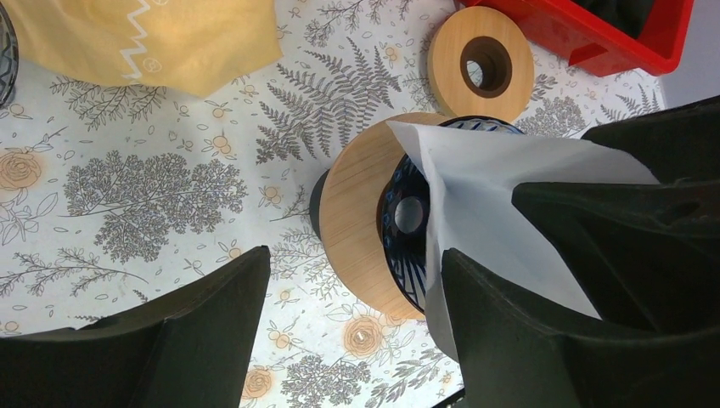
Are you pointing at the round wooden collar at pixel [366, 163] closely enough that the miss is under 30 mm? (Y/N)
Y
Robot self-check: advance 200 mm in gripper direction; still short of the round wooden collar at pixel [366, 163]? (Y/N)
N
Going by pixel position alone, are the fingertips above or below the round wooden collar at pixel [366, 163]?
below
